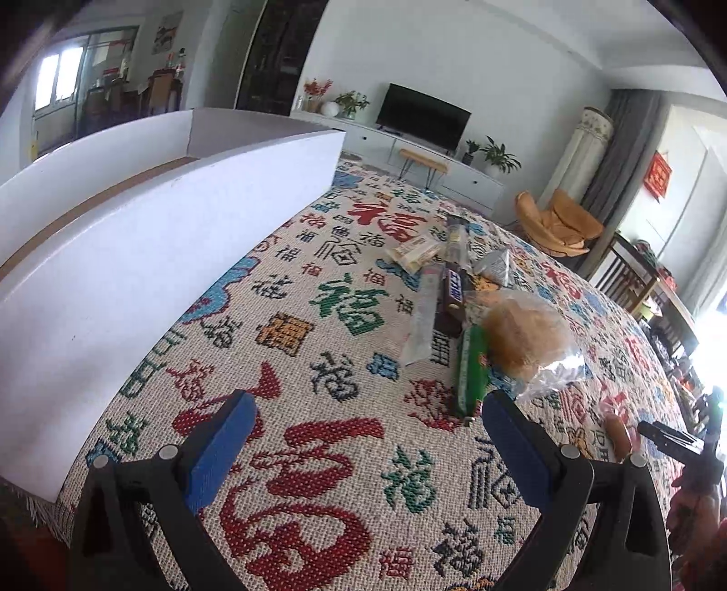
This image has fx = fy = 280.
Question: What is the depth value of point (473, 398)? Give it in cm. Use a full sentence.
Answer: Measured from the camera, point (473, 398) is 17.5cm away.

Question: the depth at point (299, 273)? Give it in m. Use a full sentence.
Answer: The z-distance from the camera to point (299, 273) is 0.246m.

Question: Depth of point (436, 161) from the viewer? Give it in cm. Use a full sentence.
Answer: Seen from the camera, point (436, 161) lies at a depth of 239.1cm.

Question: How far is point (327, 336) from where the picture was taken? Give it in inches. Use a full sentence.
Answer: Looking through the camera, point (327, 336) is about 8.0in away.

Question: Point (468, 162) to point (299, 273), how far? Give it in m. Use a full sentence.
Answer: The distance of point (468, 162) from point (299, 273) is about 2.869m.

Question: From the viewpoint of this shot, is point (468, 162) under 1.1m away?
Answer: No.

